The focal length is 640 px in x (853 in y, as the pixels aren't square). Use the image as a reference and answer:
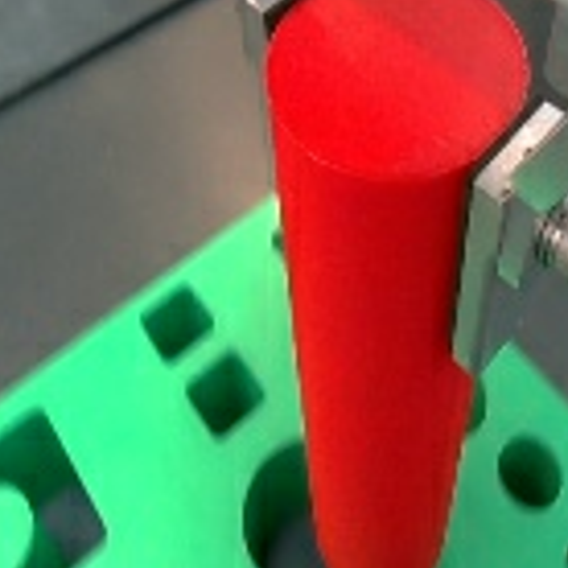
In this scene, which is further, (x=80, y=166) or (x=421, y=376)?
(x=80, y=166)

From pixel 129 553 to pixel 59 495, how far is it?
0.270 feet

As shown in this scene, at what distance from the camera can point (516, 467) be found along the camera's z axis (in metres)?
0.272

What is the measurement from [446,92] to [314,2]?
0.105 ft

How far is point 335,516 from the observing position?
188 mm

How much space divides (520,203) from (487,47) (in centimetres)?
2.9

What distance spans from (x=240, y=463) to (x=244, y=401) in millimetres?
47

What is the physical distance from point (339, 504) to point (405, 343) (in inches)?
2.43

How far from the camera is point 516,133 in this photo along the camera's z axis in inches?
4.57

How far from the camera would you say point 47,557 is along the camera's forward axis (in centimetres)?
26.4

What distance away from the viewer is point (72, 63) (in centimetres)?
49.3

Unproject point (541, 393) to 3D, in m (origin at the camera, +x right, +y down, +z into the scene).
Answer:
(0.113, 0.035, 0.269)

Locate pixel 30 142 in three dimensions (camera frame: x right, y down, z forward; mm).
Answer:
(-167, -69, 456)

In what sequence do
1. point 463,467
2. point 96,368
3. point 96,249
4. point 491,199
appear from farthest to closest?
point 96,249 > point 96,368 > point 463,467 > point 491,199

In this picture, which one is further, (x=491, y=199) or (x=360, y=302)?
(x=360, y=302)

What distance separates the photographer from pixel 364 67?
12.3 centimetres

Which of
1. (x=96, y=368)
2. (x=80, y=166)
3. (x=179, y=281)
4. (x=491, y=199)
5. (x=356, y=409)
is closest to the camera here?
(x=491, y=199)

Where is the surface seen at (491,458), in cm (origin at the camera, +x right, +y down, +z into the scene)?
(8.6, 5.4, 25.5)

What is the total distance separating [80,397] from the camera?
28.4 cm

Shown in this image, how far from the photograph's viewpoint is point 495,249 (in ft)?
0.368

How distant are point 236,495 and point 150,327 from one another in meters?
0.085

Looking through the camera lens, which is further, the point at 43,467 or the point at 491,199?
the point at 43,467

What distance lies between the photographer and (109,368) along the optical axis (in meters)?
0.291
